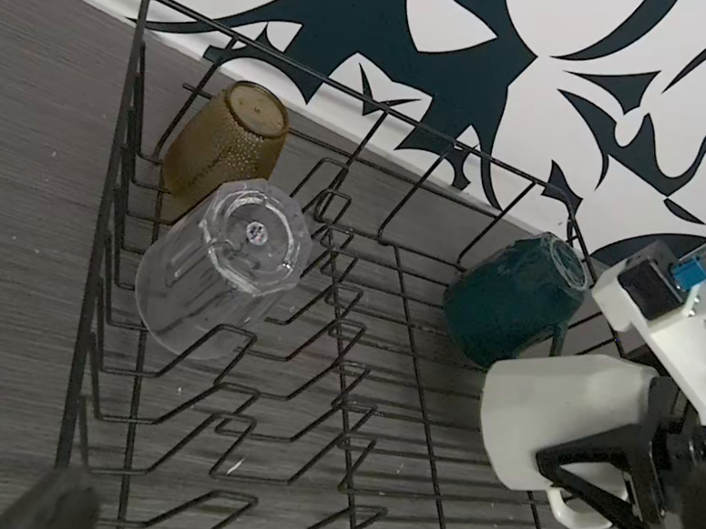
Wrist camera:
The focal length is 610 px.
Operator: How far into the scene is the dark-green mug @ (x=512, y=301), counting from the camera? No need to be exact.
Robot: 0.52 m
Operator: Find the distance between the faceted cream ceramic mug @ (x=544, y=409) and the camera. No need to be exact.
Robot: 0.42 m
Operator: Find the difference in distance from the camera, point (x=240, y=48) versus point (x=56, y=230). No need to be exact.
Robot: 0.18 m
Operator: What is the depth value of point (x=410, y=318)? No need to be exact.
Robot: 0.58 m
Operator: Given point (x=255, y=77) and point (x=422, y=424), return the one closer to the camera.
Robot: Point (x=422, y=424)
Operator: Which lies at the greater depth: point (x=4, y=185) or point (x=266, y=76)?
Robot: Point (x=266, y=76)
